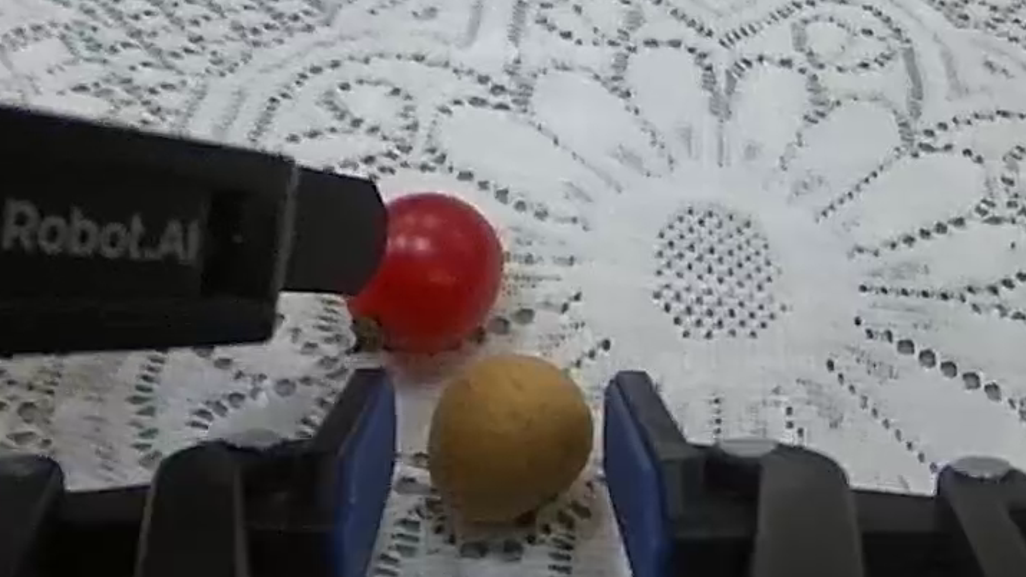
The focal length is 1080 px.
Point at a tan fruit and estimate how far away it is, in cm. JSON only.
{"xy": [514, 421], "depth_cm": 16.4}
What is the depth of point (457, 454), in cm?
16.5
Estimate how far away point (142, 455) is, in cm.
17.9
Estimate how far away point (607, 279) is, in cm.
21.3
